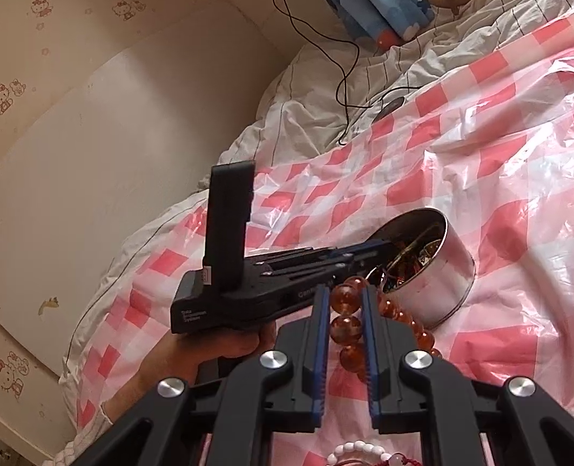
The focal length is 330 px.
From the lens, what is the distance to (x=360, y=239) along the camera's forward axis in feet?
1.196

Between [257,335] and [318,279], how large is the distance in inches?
2.33

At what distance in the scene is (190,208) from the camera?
672mm

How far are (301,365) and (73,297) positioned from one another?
33.45 inches

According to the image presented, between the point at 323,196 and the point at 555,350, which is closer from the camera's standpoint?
the point at 555,350

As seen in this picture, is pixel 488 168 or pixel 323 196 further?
pixel 323 196

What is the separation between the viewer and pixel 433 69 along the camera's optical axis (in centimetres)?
56.9

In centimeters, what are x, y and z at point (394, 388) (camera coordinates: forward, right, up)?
(7.2, 2.5, -3.9)

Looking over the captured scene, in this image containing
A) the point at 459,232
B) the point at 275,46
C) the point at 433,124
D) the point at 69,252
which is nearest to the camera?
the point at 459,232

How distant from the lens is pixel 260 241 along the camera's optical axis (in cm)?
57.6

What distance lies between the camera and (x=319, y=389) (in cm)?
7.6

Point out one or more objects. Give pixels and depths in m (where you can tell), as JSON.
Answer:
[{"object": "round metal tin", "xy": [439, 280], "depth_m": 0.210}, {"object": "black cable", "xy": [344, 70]}]

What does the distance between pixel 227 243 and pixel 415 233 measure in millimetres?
164

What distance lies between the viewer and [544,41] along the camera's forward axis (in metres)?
0.273

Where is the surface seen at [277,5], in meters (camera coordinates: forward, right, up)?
(0.980, -0.067, 0.801)

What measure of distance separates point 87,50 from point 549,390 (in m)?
1.220

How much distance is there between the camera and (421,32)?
0.667 m

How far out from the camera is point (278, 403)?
2.85 inches
